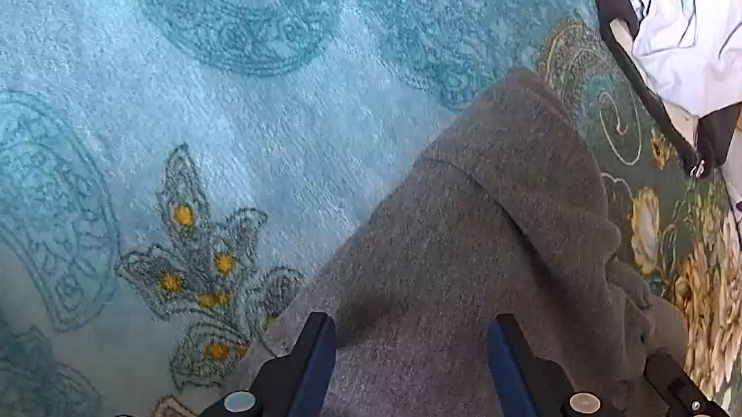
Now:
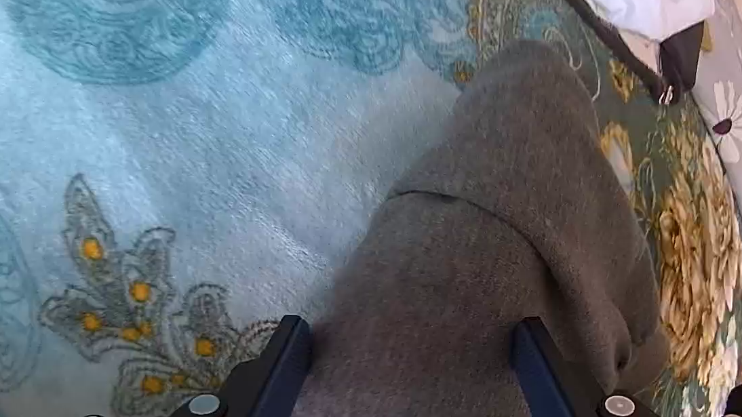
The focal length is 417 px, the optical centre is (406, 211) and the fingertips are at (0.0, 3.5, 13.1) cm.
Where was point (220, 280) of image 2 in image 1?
[299, 266]
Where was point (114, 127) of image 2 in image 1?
[226, 110]
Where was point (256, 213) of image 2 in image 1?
[341, 214]
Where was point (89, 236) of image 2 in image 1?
[183, 203]
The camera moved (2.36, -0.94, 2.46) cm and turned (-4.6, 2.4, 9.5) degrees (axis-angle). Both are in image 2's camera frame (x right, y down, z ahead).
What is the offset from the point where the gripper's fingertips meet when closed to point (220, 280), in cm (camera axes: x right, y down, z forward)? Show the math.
Match in image 1: (299, 266)
Lens distortion: too large to triangulate
Depth ≈ 15.3 cm
Right of the camera ≈ -7.4 cm
Down from the camera ≈ 2.8 cm
Offset = (right, down, depth) − fingertips = (-7.4, 2.8, 15.3) − (0.0, 3.5, 13.1) = (-7.4, -0.7, 2.2) cm
If I closed now, would that point be between the fingertips? no
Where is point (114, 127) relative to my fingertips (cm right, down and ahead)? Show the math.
Match in image 1: (226, 110)
Lens distortion: too large to triangulate
Depth ≈ 13.5 cm
Right of the camera ≈ -11.7 cm
Down from the camera ≈ -3.3 cm
Offset = (right, down, depth) − fingertips = (-11.7, -3.3, 13.5) − (0.0, 3.5, 13.1) = (-11.7, -6.8, 0.4) cm
If I closed now, would that point be between the fingertips? no
